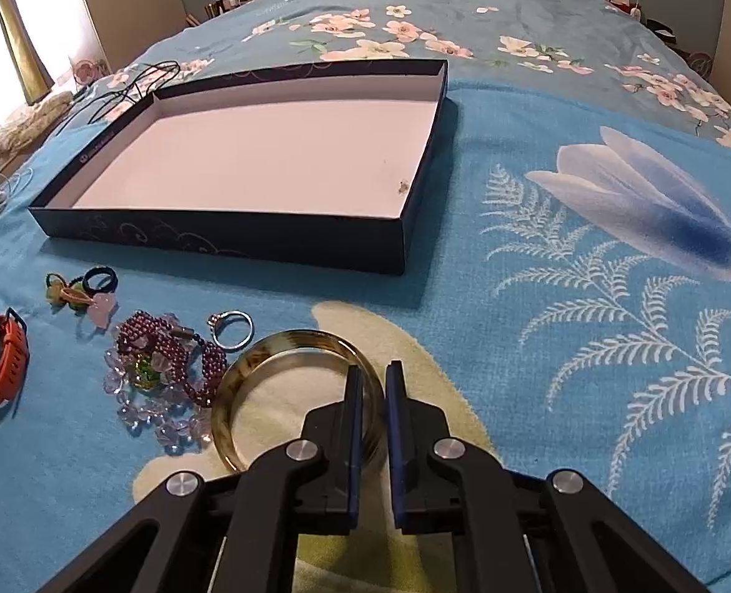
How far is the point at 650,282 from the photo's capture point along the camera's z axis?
0.141 meters

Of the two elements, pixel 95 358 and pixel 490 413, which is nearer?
pixel 490 413

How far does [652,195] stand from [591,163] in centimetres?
4.3

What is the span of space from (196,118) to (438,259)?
275mm

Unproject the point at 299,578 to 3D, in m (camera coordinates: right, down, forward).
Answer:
(-0.021, 0.088, 0.094)

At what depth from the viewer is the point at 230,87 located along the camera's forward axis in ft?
0.966

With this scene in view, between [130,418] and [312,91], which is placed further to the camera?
[312,91]

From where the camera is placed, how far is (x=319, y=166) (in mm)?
219

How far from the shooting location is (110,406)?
13.9 centimetres

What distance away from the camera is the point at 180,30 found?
2.106m

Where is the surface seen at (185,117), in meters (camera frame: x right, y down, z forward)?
(-0.173, -0.169, 0.309)

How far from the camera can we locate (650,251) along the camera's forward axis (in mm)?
151

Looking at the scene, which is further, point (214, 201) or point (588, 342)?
point (214, 201)

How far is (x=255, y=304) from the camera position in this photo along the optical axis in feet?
0.536

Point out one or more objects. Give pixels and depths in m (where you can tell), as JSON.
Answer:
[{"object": "open dark box", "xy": [218, 231], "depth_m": 0.168}, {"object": "bangle", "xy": [268, 362]}, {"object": "bead bracelet", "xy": [162, 356]}, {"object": "ring", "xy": [232, 328]}]

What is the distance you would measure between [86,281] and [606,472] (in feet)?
0.863

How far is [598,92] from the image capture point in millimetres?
427

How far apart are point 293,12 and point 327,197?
2.762ft
